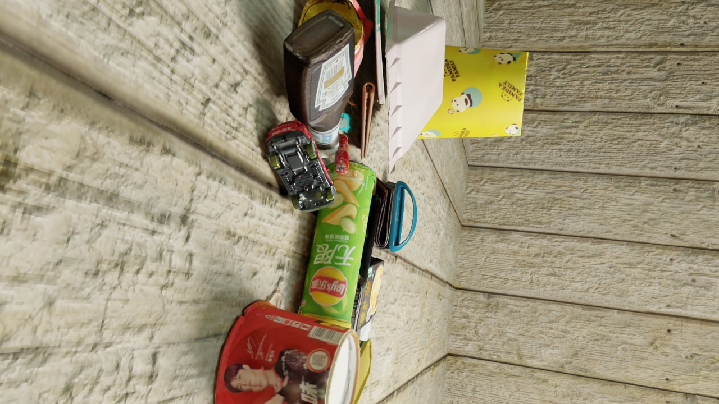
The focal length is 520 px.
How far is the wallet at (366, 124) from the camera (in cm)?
80.5
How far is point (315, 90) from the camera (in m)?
0.542
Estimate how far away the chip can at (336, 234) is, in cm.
67.8
